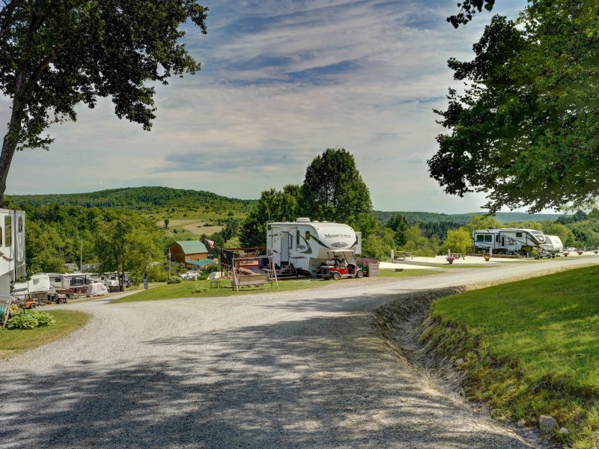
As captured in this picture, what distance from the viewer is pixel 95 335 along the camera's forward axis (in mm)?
11967

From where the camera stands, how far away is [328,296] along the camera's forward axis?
18854mm

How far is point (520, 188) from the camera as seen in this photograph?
16.0 m

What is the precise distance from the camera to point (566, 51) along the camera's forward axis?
12393 mm

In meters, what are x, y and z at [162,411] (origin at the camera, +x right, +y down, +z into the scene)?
(-1.95, 2.65, 6.48)

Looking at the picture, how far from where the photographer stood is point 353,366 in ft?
28.7

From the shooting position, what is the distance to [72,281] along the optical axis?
43.1m

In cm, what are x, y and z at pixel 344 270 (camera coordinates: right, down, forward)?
(257, 262, 2621)

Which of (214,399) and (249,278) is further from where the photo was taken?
(249,278)

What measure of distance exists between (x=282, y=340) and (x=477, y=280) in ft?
54.2

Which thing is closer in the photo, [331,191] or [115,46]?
[115,46]

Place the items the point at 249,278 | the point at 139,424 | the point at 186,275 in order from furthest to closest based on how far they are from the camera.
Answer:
the point at 186,275
the point at 249,278
the point at 139,424

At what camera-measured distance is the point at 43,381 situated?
7.85 meters

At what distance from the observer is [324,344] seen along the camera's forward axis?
1050cm

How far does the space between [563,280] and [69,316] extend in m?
16.4

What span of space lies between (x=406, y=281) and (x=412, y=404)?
18.8m

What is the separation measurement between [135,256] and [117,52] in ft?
108

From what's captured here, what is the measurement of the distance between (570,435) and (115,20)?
1900 cm

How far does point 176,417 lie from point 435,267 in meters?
32.3

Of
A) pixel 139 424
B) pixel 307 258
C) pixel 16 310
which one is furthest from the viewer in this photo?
pixel 307 258

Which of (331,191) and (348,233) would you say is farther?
(331,191)

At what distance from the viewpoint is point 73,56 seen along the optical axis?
712 inches

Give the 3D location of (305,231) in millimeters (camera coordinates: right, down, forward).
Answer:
(361, 413, 26325)
